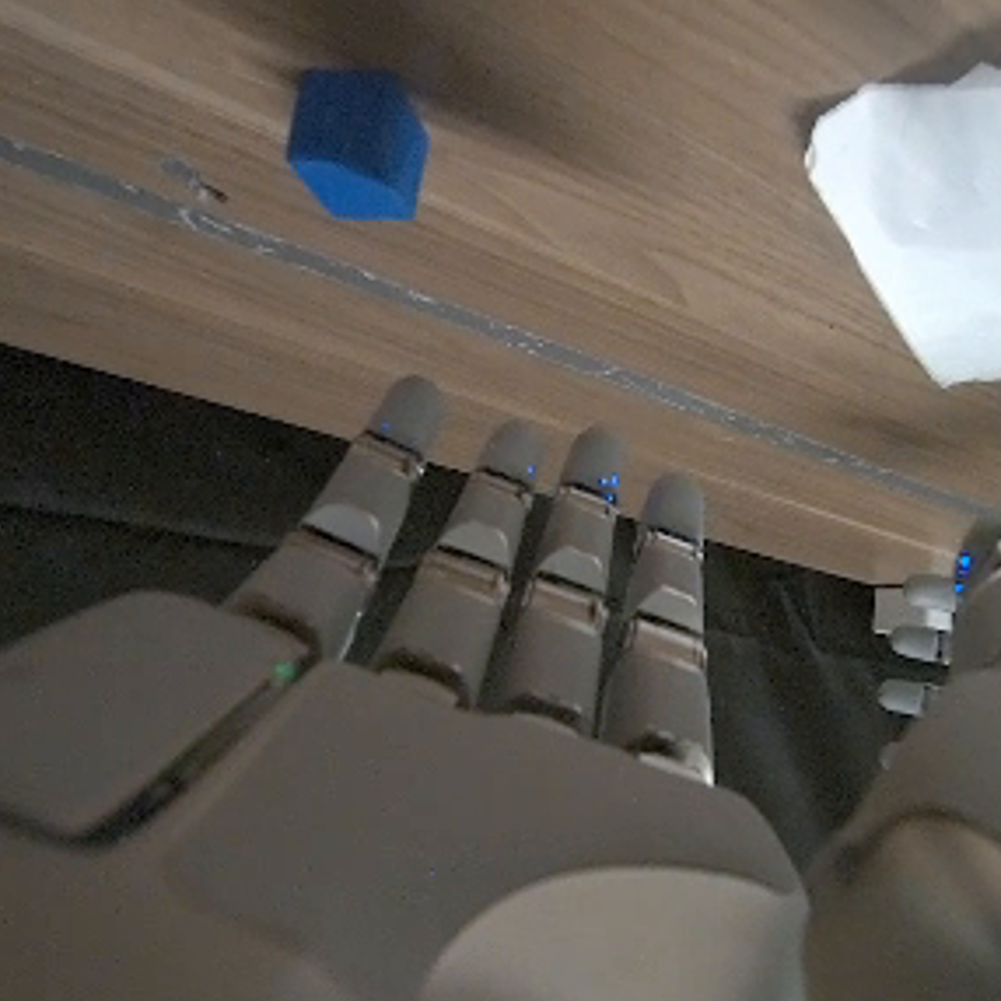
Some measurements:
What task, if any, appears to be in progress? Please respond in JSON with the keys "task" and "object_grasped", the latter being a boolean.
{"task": "a robotic hand is positioned at the edge of a table, possibly preparing to handle the items on it", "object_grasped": false}
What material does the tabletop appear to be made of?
Wood or wood-effect laminate
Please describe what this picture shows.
The picture shows a grey robotic hand with extended fingers at the edge of a wood-grained table, on which rest a blue block and a crumpled white item, with part of another robotic hand visible at the right.
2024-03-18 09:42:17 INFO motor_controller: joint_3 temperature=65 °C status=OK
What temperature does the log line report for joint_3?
65 °C
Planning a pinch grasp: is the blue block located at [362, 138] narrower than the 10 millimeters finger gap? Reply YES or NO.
NO.
